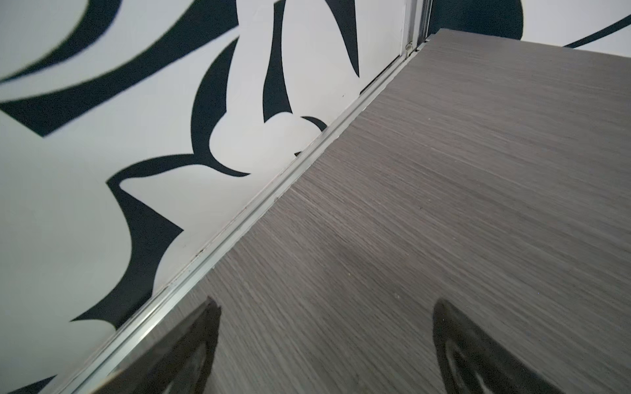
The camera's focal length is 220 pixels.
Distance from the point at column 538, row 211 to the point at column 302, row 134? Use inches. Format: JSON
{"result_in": 10.7}

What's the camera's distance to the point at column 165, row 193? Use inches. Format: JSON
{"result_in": 8.8}

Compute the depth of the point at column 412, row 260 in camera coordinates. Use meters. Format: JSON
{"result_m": 0.181}

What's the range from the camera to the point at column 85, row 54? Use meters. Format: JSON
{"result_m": 0.147}

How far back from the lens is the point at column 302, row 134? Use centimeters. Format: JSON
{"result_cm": 32.9}

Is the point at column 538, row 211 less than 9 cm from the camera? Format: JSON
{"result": false}

